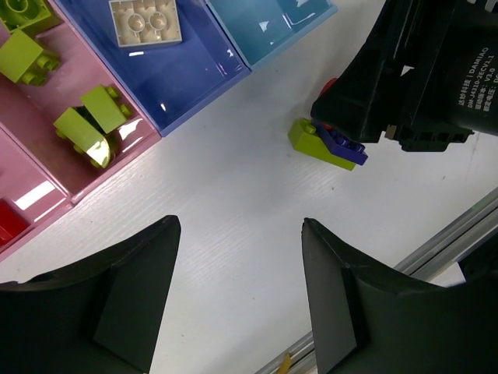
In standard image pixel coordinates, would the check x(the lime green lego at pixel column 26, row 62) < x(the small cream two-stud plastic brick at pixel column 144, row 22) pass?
Yes.
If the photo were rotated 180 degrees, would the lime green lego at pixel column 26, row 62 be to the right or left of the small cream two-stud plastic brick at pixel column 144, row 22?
Right.
